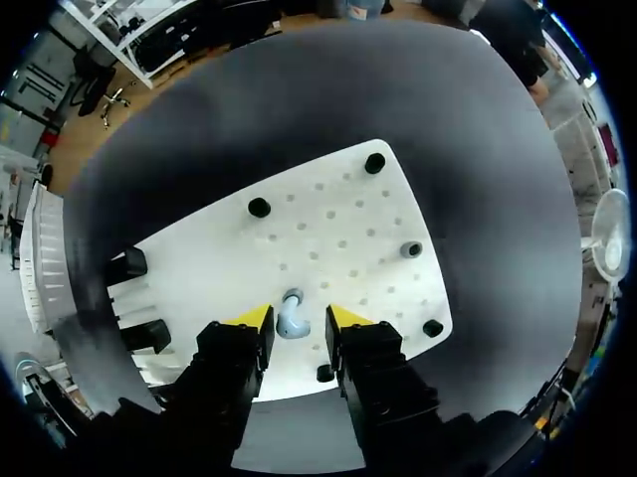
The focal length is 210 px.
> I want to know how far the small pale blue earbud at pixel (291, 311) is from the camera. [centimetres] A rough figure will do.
10 centimetres.
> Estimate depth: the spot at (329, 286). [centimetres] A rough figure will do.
13 centimetres.
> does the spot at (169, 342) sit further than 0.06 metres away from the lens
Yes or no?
Yes.
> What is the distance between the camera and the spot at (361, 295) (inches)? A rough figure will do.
5 inches.
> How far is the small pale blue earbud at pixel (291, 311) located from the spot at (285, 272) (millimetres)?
34 millimetres.
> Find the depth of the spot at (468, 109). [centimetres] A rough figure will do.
14 centimetres.
